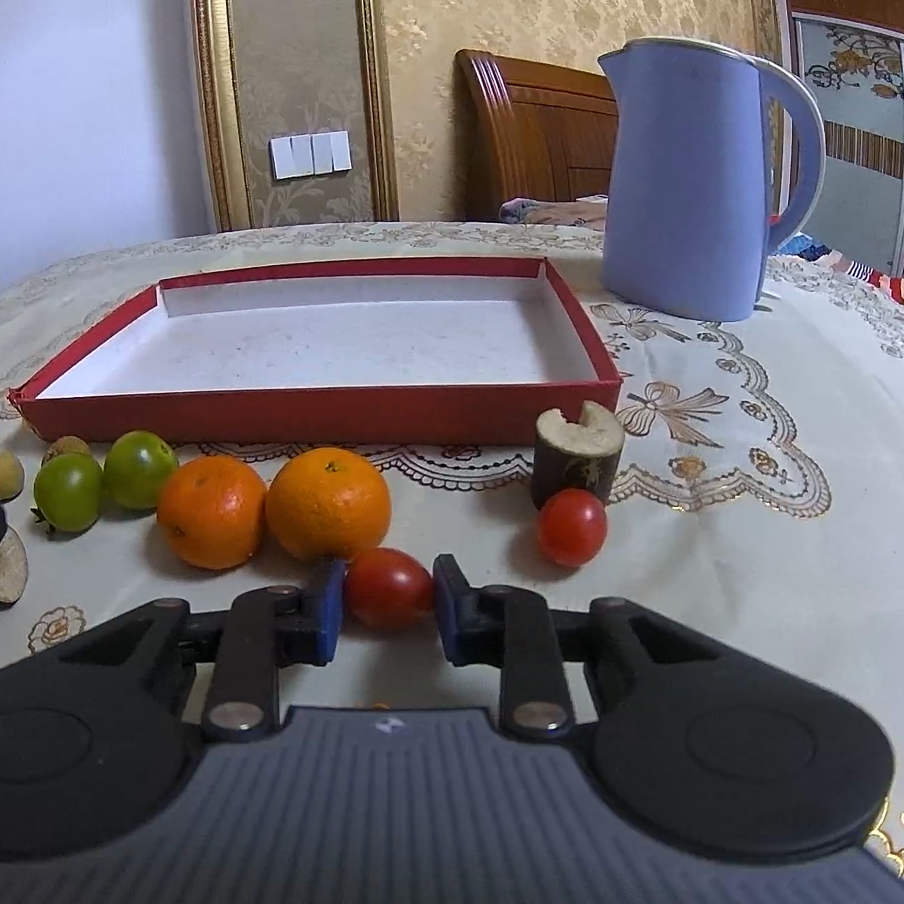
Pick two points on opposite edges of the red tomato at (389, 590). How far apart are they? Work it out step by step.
Physical span ~ 2.5 cm
Edge pixels: (389, 548), (389, 630)
Span in pixels = 630 - 548 = 82 px
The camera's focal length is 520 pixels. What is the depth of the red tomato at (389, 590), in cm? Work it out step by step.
Distance from the camera = focal length * physical span / span in pixels = 520 * 2.5 / 82 = 15.9 cm
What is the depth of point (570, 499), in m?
0.168
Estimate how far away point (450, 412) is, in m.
0.219
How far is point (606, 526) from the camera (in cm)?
16.5
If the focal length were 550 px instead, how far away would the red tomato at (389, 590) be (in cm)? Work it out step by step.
Distance from the camera = focal length * physical span / span in pixels = 550 * 2.5 / 82 = 16.8 cm
